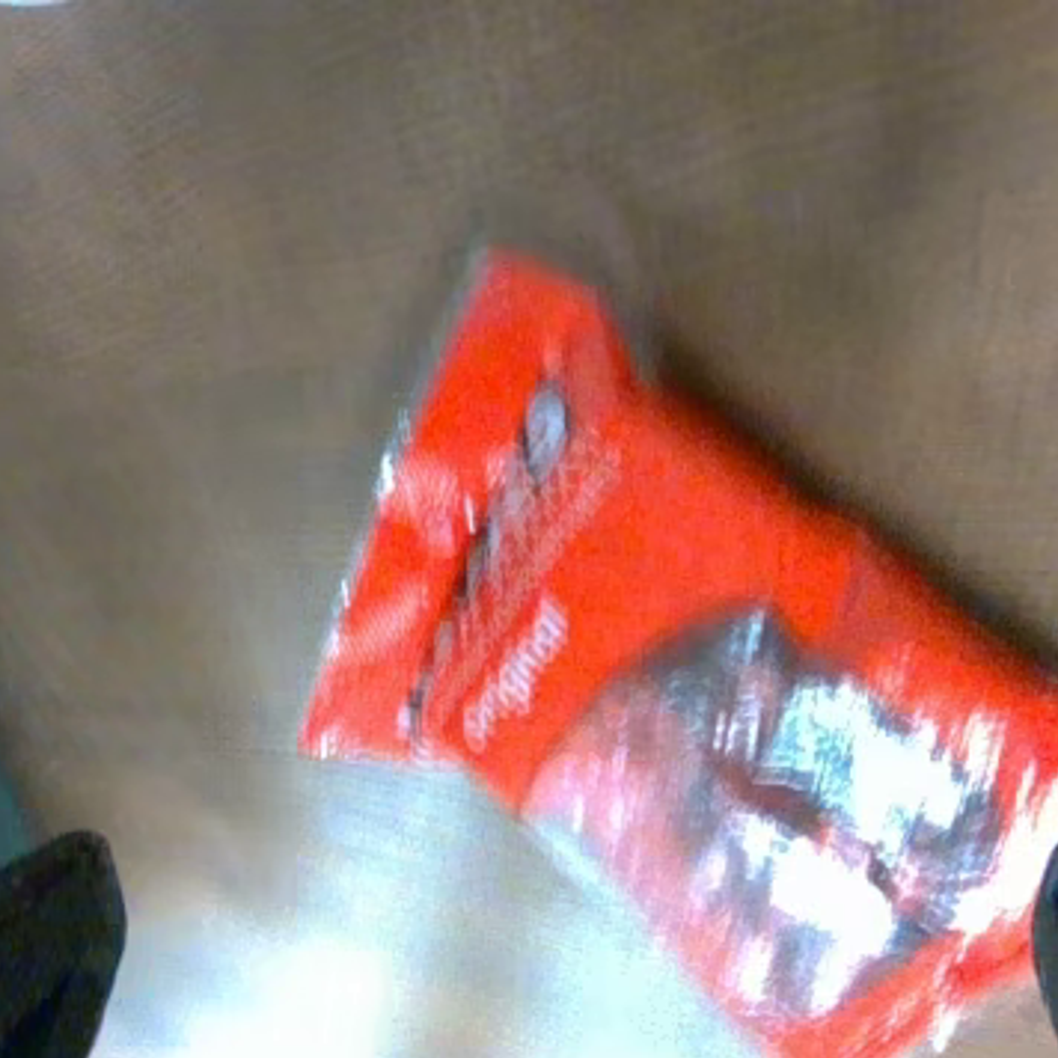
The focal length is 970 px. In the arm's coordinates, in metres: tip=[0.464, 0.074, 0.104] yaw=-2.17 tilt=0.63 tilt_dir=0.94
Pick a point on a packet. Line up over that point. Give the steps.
Packet: pixel (631, 637)
Spot straight below the gripper: (932, 528)
Offset right in the image: about -0.062 m
Offset up in the image: about -0.042 m
Image right, in the arm's axes = (cos(yaw), sin(yaw)) = (cos(-2.17), sin(-2.17)) = (-0.564, -0.826)
Image up, in the arm's axes = (-sin(yaw), cos(yaw)) = (0.826, -0.564)
Move = offset right * image right + offset up * image up = -0.062 * (-0.564, -0.826) + (-0.042) * (0.826, -0.564) = (0.000, 0.075) m
Goal = tip + move = (0.464, 0.074) + (0.000, 0.075) = (0.464, 0.149) m
Length of the move = sqrt(0.000^2 + 0.075^2) = 0.075 m
Lined up before moving (within 0.02 m)? 0.075 >= 0.02, so no
